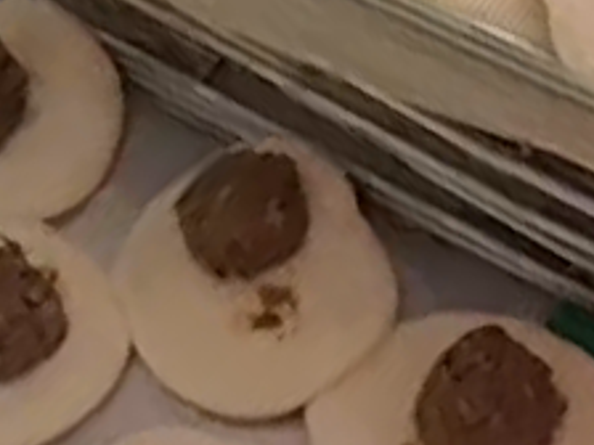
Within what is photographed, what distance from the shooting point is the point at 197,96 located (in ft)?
1.856

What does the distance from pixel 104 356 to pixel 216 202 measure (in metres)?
0.059

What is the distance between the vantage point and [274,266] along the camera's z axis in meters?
0.521

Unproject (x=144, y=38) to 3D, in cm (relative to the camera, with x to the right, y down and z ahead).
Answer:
(-5.3, -6.4, 57.2)

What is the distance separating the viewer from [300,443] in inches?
19.25

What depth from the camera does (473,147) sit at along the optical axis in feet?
1.558

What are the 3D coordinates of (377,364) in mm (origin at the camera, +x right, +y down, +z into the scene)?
(25, 43, 502)

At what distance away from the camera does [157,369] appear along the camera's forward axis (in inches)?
20.15

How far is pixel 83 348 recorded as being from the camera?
0.516 meters

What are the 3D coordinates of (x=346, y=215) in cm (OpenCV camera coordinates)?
(1.6, -0.2, 53.0)

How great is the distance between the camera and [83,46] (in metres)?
0.575

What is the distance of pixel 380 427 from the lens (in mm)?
486

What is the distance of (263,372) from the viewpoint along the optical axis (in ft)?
1.661
